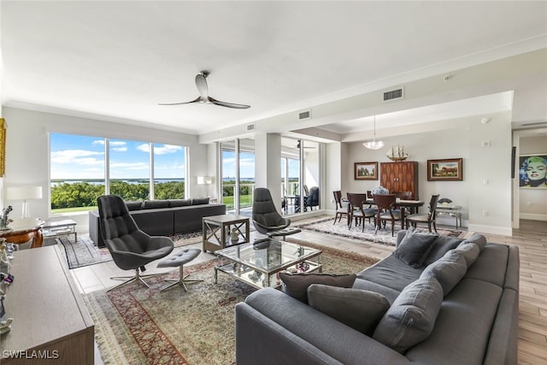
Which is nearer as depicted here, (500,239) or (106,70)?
(106,70)

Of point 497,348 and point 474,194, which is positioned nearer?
point 497,348

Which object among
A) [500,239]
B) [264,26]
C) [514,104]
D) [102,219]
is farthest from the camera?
[500,239]

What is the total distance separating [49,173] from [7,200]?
91cm

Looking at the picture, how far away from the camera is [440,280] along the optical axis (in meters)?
1.42

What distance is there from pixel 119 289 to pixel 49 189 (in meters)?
4.46

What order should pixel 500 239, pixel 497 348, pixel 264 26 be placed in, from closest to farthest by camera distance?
pixel 497 348, pixel 264 26, pixel 500 239

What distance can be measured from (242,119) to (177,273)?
4.24 m

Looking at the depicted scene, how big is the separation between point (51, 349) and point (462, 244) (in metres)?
2.90

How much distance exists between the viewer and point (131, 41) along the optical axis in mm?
2686

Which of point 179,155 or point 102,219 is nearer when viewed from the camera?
point 102,219

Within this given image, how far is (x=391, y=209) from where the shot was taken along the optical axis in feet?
18.2

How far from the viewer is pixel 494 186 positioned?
17.1ft

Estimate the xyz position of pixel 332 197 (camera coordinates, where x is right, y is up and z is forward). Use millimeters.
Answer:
(2030, -526, 8125)

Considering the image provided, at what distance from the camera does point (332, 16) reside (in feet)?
7.50

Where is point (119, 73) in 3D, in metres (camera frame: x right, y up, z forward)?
(-2.28, 1.61, 3.52)

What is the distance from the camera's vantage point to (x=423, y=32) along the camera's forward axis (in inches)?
99.3

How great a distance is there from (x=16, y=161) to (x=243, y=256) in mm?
5595

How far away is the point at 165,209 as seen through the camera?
16.5ft

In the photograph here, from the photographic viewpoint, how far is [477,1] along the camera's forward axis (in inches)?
82.1

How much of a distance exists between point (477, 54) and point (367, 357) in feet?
12.1

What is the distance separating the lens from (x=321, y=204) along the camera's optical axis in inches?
322

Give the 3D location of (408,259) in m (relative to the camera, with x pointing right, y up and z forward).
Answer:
(1.38, -0.79, 2.43)
